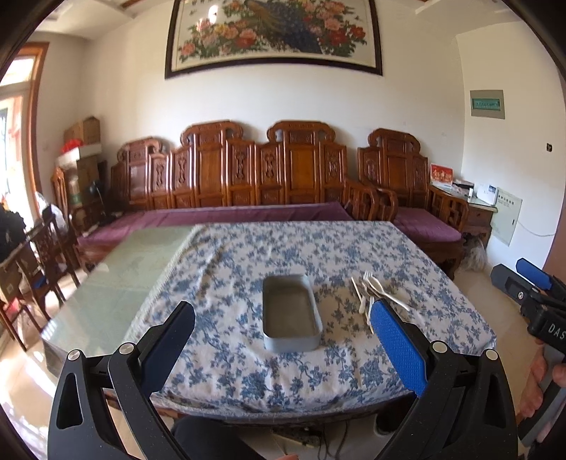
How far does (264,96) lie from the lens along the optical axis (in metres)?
1.418

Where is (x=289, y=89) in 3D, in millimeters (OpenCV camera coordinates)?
(51, -1176, 1399)

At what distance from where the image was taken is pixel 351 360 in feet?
1.274

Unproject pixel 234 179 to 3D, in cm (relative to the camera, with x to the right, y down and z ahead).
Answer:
(-36.8, -46.7, 159.9)

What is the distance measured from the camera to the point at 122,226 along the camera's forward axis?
1312 mm

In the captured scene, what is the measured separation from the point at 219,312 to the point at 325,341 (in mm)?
273

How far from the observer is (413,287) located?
587 millimetres

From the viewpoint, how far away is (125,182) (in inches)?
61.34

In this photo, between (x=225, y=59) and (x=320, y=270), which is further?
(x=225, y=59)

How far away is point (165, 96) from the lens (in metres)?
1.344

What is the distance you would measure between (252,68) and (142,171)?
1261mm

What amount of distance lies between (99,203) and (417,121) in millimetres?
2882

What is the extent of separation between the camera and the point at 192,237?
89.2 centimetres

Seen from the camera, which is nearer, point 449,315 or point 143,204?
point 449,315

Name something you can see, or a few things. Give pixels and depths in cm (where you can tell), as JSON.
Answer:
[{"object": "empty grey metal box", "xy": [290, 312], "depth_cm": 52.2}, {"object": "blue-flowered tablecloth", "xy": [247, 262], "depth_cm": 73.0}, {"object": "glass-topped table", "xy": [117, 283]}]

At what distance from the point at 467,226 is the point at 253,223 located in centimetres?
157.8

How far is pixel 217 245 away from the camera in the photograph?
83.2 centimetres

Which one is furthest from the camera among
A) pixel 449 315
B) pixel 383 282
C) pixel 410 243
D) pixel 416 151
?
pixel 416 151
